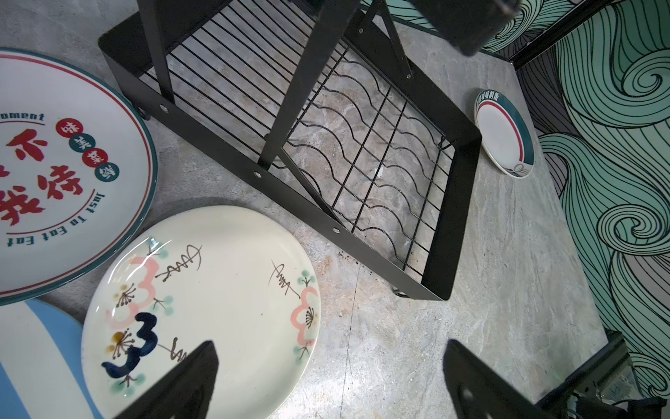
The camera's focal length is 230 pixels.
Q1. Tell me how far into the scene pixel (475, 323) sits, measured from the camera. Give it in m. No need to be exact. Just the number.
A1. 0.38

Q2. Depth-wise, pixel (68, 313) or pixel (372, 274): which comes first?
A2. pixel (68, 313)

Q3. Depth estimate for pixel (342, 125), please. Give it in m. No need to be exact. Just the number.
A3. 0.35

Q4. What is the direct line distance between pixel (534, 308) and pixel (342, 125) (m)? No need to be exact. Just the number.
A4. 0.49

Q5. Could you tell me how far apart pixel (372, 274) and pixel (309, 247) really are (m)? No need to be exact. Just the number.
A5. 0.10

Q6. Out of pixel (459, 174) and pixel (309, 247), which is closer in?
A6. pixel (309, 247)

